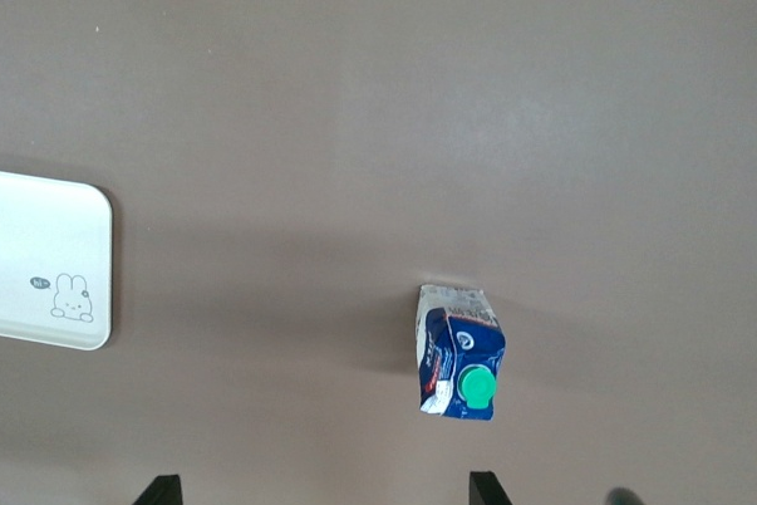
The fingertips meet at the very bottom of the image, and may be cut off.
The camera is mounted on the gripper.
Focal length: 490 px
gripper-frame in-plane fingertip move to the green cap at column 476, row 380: right: 11 cm, down: 3 cm
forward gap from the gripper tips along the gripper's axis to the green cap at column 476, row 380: 25 cm
